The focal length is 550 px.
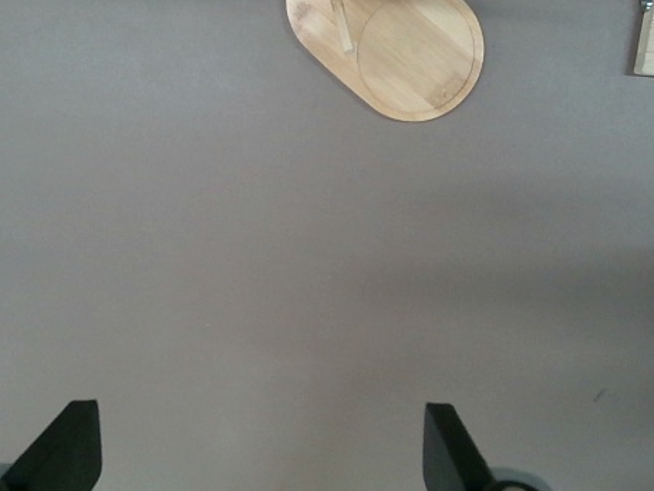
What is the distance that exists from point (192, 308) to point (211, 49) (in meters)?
0.289

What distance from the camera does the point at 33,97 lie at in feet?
1.898

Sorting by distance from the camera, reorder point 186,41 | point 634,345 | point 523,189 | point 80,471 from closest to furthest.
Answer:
point 80,471 < point 186,41 < point 523,189 < point 634,345

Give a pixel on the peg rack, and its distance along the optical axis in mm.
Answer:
(384, 20), 554 mm

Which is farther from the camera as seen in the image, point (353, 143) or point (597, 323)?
point (597, 323)

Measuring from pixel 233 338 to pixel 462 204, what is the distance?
0.985 feet

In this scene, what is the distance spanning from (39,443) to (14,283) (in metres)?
0.585

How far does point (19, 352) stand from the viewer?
64.7 cm

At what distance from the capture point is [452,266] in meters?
0.623

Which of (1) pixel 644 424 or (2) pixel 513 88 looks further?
(1) pixel 644 424

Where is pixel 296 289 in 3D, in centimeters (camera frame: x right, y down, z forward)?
(-3.5, 5.0, 62.9)

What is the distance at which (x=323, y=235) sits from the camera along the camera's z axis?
2.017ft

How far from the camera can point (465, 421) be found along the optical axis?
0.667m

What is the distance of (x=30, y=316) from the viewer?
63.6 cm

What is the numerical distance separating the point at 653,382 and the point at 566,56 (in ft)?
1.254

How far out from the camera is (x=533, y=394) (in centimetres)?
65.9

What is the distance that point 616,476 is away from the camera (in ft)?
2.238

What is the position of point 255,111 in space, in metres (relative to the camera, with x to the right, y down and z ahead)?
(-0.077, -0.143, 0.583)
